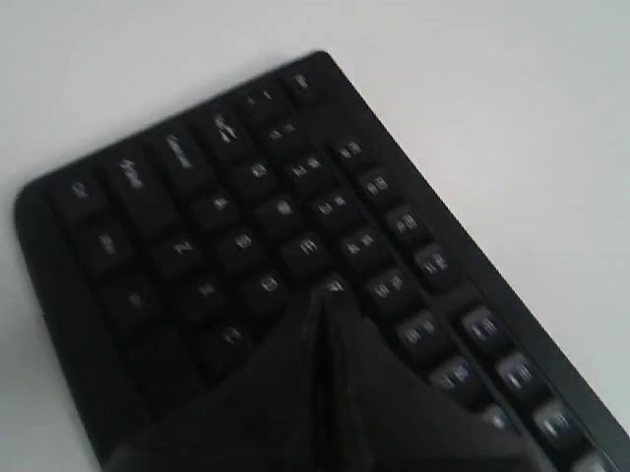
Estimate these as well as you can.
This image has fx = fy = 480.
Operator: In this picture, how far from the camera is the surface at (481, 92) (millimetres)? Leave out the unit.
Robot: 231
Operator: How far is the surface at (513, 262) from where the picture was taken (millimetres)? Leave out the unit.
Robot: 198
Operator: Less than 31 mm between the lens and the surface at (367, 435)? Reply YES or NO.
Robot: NO
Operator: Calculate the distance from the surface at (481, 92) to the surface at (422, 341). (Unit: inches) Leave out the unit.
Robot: 5.0
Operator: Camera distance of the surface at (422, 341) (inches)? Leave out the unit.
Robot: 6.4
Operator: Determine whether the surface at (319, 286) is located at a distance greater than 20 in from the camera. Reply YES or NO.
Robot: NO
